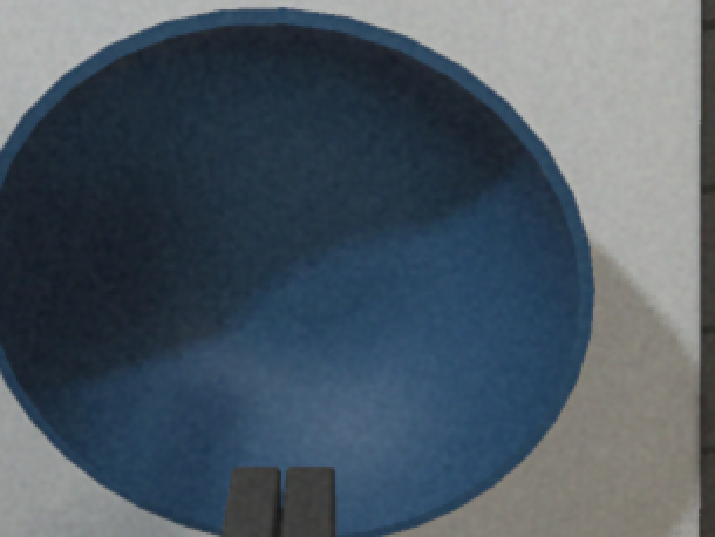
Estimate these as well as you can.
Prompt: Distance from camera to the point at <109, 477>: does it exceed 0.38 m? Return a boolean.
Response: false

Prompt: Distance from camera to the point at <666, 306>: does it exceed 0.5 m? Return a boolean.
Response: false

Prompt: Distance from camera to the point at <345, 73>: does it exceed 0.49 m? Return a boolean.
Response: false

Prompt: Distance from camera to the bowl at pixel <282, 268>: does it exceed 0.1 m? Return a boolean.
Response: true

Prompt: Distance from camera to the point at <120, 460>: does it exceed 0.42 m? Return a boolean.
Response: false

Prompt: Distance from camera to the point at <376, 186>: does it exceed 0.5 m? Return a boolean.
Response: false

